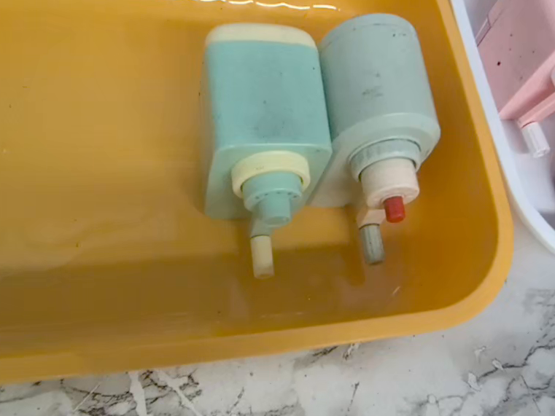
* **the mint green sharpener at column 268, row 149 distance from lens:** 20.6 centimetres.
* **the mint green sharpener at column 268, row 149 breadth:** 5.5 centimetres.
